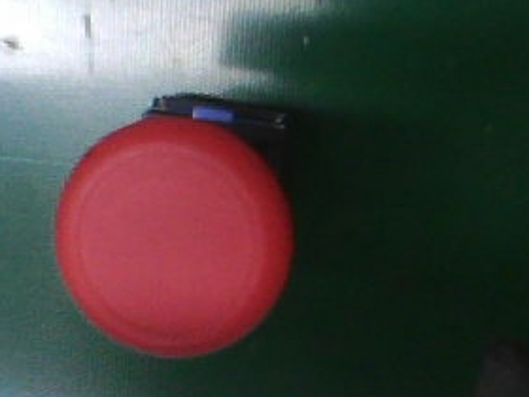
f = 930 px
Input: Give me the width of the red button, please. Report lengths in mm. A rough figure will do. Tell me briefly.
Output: Approximately 37 millimeters.
